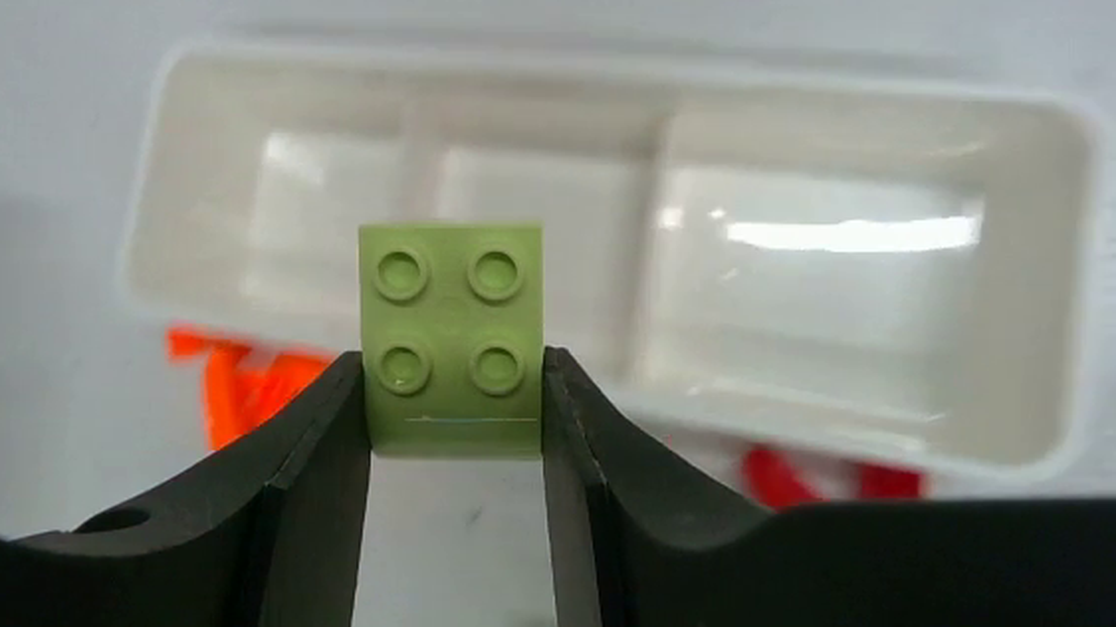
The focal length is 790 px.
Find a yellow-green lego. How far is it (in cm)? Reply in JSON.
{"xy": [452, 336], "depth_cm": 13.5}
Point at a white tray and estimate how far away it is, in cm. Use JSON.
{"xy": [1017, 280], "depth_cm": 21.8}
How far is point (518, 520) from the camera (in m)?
0.280
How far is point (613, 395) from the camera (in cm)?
21.6
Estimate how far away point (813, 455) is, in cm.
25.3
